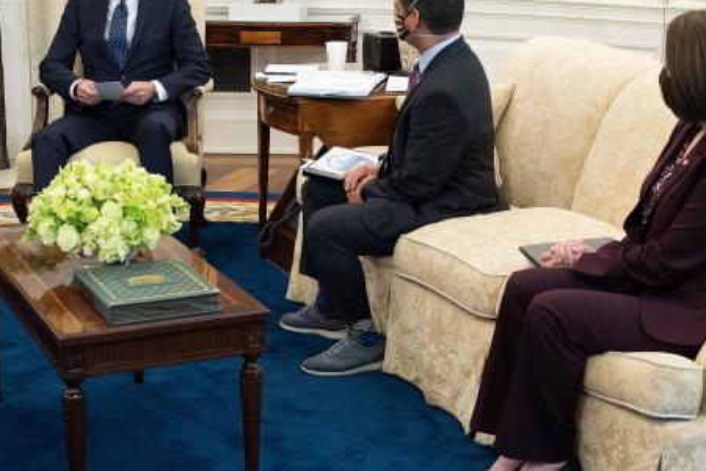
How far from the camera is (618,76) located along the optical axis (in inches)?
177

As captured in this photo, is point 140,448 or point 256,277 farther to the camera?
point 256,277

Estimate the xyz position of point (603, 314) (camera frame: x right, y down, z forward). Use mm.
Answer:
(591, 187, 3382)

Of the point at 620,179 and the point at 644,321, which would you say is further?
the point at 620,179

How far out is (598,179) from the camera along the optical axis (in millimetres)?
4399

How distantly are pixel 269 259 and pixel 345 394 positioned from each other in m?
1.39

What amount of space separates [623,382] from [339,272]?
4.64 feet

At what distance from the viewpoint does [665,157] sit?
3.54 m

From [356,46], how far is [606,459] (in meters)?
4.11

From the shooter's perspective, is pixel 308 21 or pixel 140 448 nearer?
pixel 140 448

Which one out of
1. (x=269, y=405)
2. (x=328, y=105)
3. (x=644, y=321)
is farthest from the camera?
(x=328, y=105)

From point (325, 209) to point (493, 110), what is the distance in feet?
2.23

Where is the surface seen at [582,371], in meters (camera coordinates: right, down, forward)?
(0.55, 0.33, 3.44)

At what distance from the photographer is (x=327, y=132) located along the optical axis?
5.21m

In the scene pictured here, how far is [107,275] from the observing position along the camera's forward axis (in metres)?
3.53

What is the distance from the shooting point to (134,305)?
3304mm

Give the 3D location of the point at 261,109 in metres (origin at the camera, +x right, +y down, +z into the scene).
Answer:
(-0.36, -0.50, 5.71)

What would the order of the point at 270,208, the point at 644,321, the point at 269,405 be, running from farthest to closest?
the point at 270,208
the point at 269,405
the point at 644,321

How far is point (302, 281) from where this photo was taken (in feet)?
16.6

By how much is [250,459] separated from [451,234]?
107 centimetres

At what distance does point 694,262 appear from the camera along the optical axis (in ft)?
10.9

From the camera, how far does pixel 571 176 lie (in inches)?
180

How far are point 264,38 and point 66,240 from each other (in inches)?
146
